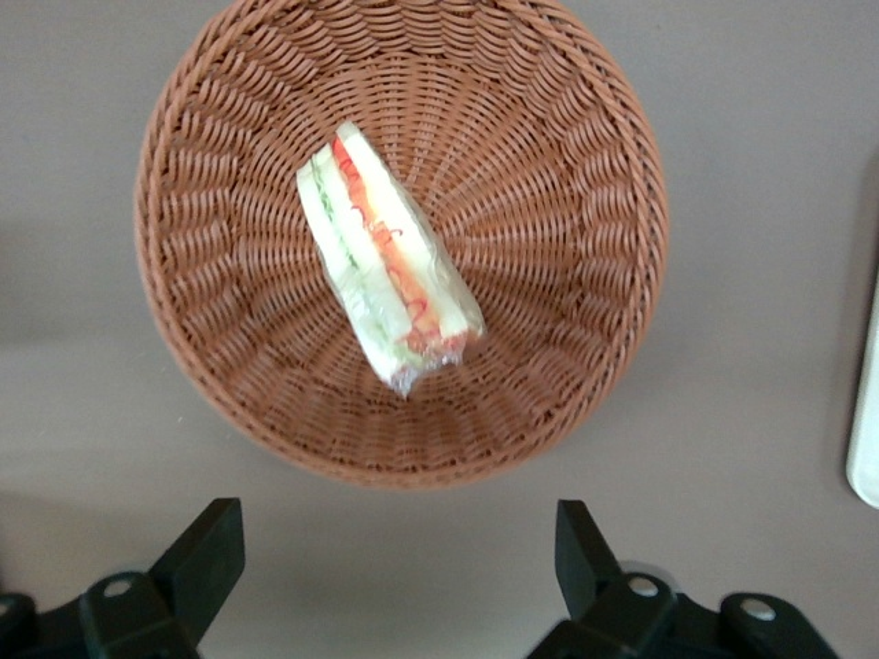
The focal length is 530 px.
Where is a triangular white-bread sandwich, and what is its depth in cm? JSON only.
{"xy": [414, 312], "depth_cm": 23.4}
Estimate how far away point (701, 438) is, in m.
0.378
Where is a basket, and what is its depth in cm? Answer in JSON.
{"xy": [492, 103], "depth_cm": 31.1}
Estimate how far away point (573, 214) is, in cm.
32.8
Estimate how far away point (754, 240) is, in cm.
34.0
